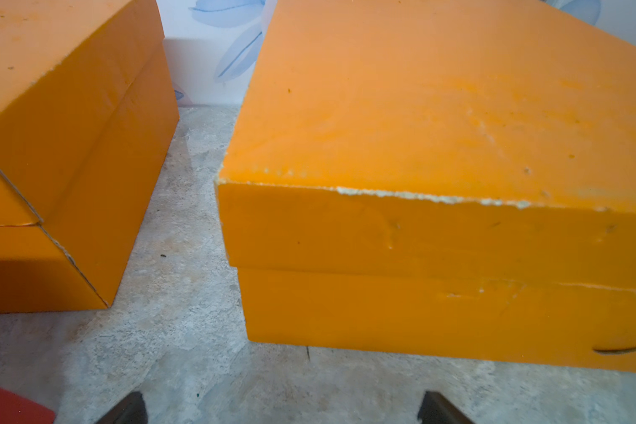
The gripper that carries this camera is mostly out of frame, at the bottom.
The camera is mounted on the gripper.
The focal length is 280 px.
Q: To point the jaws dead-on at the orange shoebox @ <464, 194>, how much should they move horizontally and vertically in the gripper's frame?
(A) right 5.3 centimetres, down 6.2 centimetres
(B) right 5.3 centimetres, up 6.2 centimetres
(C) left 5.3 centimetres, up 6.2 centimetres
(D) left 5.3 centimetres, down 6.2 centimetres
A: B
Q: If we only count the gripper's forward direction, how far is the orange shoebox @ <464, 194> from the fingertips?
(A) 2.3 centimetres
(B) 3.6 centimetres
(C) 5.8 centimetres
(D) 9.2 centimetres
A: A
